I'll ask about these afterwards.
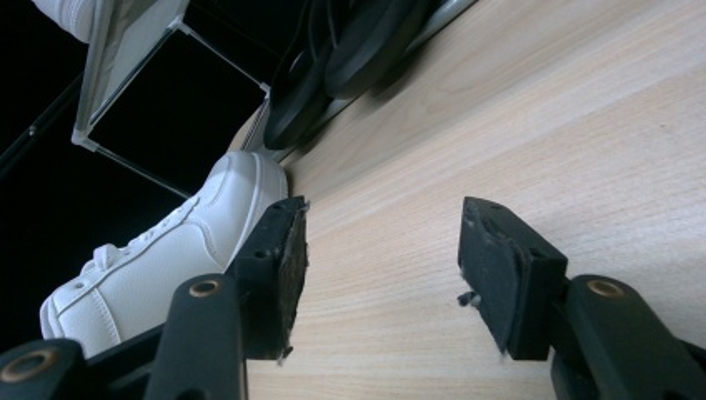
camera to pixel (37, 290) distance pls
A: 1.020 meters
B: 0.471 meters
A: 1.020 meters
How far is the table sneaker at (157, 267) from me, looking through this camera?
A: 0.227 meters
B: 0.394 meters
A: 0.227 meters
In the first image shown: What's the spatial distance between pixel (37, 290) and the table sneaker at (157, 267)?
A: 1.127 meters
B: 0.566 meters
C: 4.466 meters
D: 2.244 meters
A: 1.127 meters
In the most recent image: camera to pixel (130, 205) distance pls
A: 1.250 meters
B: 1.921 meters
A: 1.250 meters
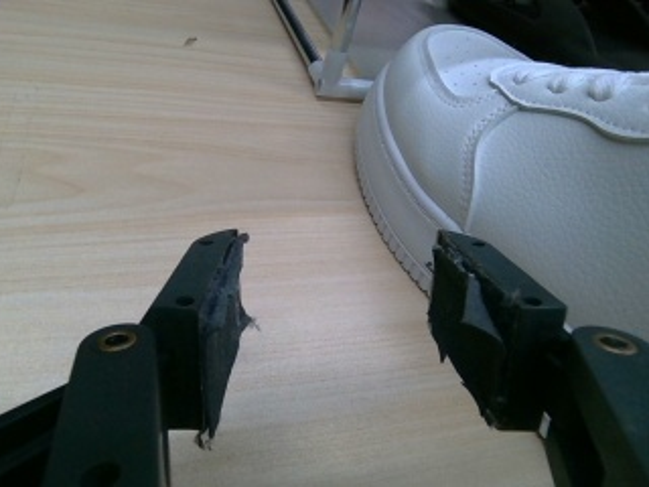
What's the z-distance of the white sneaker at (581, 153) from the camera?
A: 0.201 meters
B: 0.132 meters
B: 0.132 meters
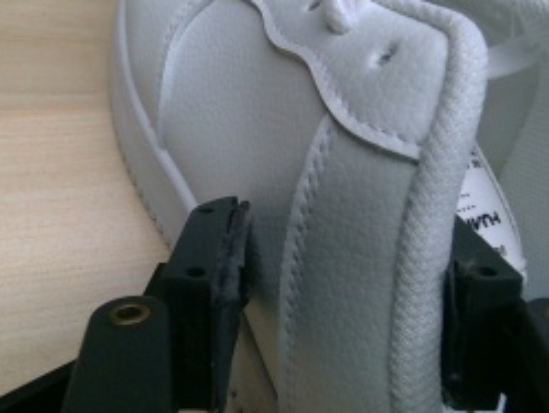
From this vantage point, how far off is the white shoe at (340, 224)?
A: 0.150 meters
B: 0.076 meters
B: 0.076 meters
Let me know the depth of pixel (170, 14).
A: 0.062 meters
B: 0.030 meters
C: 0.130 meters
C: 0.130 meters
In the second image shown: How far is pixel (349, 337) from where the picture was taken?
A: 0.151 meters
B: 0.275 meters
A: 0.151 meters
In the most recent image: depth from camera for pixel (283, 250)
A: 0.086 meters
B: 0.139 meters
A: 0.086 meters
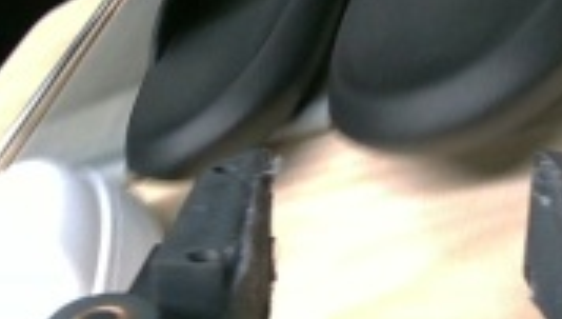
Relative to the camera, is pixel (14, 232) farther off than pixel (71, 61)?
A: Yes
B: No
B: No
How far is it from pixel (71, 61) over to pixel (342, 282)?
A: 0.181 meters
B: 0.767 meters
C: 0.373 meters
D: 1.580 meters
C: 0.373 meters
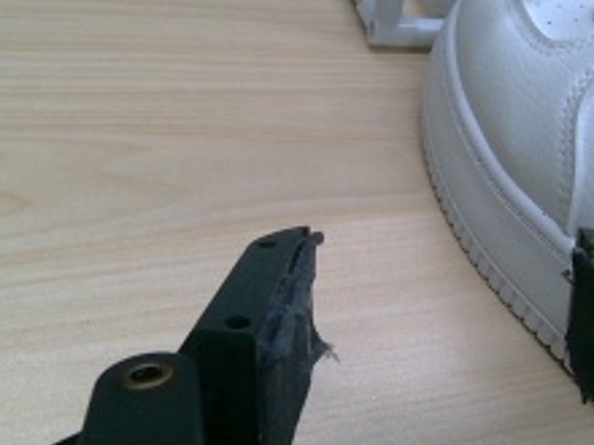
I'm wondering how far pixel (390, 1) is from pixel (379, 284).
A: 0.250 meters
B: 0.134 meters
B: 0.134 meters
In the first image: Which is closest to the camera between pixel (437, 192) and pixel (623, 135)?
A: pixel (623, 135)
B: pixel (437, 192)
A: pixel (623, 135)
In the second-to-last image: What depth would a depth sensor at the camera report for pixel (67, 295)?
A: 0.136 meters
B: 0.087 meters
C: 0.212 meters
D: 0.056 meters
C: 0.212 meters
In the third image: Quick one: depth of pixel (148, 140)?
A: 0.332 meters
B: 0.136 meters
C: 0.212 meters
B: 0.136 meters
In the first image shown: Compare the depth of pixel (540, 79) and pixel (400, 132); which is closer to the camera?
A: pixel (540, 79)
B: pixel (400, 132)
A: pixel (540, 79)
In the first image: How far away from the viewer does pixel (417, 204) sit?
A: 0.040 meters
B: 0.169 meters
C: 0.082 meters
B: 0.169 meters
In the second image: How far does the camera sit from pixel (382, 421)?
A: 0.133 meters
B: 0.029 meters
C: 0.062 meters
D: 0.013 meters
A: 0.133 meters
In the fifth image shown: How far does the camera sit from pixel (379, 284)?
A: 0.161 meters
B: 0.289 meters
A: 0.161 meters
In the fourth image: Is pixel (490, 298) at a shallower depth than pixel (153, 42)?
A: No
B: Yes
B: Yes
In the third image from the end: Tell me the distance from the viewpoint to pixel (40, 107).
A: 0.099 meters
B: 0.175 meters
B: 0.175 meters
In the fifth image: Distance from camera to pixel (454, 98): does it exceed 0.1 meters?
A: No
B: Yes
B: Yes
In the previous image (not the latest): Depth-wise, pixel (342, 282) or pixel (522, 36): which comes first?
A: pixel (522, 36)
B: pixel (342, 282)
A: pixel (522, 36)
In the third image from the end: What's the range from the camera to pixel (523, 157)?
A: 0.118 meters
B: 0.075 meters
A: 0.118 meters
